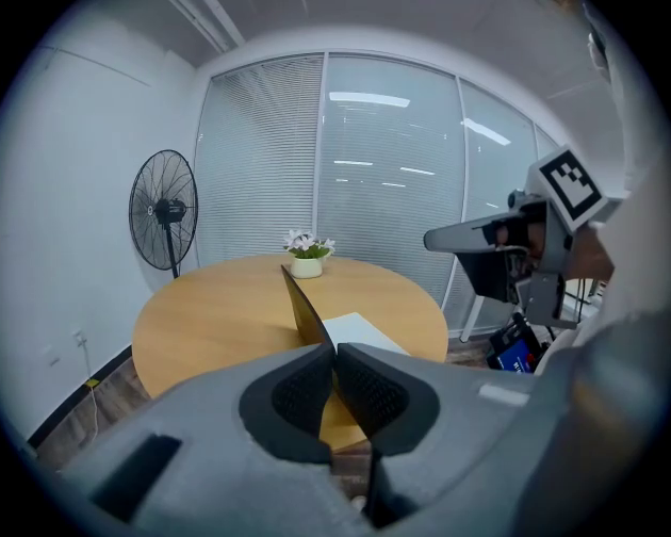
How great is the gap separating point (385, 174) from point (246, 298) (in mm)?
1078

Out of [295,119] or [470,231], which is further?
[295,119]

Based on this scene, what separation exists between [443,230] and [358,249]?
978mm

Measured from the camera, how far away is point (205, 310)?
33.9 centimetres

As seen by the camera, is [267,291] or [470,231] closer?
[470,231]

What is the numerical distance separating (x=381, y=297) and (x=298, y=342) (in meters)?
0.312

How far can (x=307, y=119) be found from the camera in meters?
0.861

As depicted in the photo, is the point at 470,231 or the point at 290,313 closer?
the point at 470,231

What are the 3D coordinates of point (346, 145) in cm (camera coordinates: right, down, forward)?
(7.7, -82.4, 91.6)

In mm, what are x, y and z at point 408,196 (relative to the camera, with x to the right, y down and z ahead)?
(505, -495, 999)

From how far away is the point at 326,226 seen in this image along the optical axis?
1082 millimetres

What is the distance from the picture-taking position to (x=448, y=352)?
3.729ft

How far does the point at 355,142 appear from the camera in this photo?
906mm

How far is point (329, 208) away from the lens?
1046 millimetres

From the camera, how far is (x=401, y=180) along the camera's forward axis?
0.970 meters

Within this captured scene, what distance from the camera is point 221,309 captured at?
0.358m

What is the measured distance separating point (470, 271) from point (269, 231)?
1.167m
